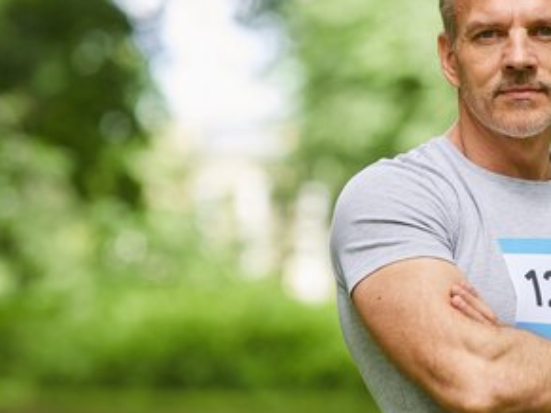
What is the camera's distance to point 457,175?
3638mm

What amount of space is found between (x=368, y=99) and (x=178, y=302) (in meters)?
14.4

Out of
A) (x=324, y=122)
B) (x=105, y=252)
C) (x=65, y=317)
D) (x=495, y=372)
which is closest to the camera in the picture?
(x=495, y=372)

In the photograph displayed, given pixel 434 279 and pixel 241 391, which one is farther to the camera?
pixel 241 391

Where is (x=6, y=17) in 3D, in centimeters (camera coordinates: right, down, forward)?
(-408, -287, 3497)

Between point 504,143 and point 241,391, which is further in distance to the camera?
point 241,391

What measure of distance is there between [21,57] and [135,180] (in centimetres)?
370

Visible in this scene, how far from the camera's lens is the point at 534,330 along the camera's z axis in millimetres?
3552

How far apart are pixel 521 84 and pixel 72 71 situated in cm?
3251

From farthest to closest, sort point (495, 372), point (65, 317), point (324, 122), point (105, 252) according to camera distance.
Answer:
1. point (65, 317)
2. point (105, 252)
3. point (324, 122)
4. point (495, 372)

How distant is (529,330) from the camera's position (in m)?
3.55

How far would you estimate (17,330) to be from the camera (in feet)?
145

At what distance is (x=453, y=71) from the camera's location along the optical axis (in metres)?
3.74

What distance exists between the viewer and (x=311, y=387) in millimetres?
43637

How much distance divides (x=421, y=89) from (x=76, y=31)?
29.0ft

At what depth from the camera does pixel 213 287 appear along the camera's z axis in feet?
145

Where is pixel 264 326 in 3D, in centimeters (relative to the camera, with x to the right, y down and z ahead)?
(-22, 230, 4383)

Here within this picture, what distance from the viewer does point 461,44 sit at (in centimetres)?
367

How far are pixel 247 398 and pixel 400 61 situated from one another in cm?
1745

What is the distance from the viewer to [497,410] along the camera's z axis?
3.43 m

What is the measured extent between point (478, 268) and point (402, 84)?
85.3 feet

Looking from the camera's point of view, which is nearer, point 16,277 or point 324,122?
point 324,122

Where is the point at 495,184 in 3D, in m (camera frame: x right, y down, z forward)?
(0.35, -0.03, 3.63)
